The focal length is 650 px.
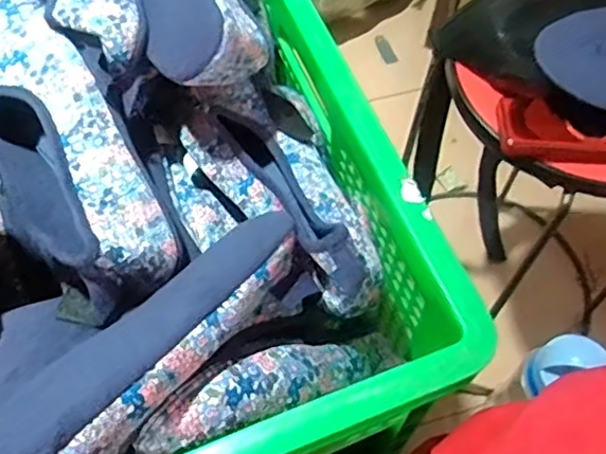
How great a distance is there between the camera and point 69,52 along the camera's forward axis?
0.50 metres

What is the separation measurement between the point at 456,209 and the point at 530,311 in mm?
206

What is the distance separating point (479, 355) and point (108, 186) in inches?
11.33

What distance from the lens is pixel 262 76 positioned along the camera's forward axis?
526 millimetres

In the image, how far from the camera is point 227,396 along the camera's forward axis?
16.00 inches

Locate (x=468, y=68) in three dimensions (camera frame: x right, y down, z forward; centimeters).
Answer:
(16.0, -15.4, 63.1)

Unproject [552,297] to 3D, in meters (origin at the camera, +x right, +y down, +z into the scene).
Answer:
(0.403, 0.115, 1.060)

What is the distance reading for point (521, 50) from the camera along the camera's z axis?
1.942 ft

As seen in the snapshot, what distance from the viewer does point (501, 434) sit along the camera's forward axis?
370mm

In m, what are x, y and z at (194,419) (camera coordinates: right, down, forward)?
(-0.067, 0.118, 0.398)

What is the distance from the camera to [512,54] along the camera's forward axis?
1.960ft

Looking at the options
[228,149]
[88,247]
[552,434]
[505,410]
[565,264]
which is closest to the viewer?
[552,434]

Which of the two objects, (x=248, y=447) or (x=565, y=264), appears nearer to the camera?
(x=248, y=447)

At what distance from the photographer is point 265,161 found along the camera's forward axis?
0.52 m

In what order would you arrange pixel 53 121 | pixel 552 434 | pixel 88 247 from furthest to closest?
pixel 53 121 → pixel 88 247 → pixel 552 434

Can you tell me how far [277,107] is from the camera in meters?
0.54

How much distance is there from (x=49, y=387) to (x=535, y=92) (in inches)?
18.65

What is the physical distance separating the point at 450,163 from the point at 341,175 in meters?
0.58

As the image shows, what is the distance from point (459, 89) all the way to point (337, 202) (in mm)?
200

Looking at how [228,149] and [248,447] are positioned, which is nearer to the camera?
[248,447]

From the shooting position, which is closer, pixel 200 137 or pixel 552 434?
pixel 552 434

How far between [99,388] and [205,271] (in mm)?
114

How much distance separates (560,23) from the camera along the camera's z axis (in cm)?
56.8
